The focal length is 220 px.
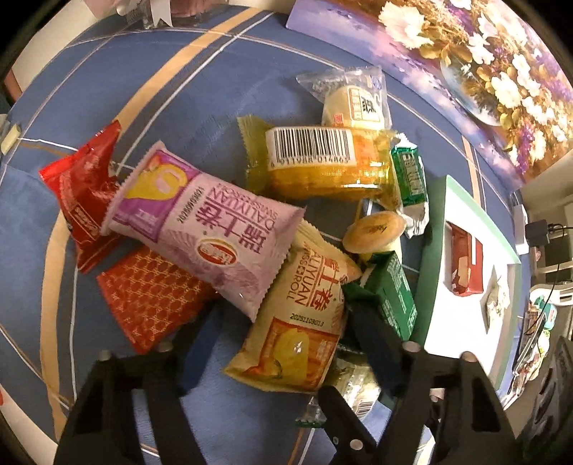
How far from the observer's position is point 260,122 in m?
0.117

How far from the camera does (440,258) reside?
0.473ft

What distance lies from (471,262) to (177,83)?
1.097 feet

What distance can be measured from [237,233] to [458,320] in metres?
0.242

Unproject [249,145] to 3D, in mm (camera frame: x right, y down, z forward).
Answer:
(-21, -59, 120)

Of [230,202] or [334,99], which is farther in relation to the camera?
[334,99]

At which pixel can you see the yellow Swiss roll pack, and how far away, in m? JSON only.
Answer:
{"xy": [298, 322], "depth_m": 0.103}

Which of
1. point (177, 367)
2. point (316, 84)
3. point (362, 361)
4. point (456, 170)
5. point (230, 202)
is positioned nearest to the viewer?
point (177, 367)

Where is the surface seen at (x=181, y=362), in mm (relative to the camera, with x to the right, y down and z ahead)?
(-37, 42, 64)

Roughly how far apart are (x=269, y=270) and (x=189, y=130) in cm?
12.7

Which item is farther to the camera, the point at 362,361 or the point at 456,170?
the point at 456,170

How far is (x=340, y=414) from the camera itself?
0.088m

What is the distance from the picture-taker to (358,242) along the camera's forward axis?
132mm

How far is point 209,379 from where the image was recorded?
0.383 feet

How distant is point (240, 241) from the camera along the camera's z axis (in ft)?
0.306

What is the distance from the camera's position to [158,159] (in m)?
0.093

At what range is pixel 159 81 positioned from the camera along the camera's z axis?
0.141 m

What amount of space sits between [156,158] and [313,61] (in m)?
0.223
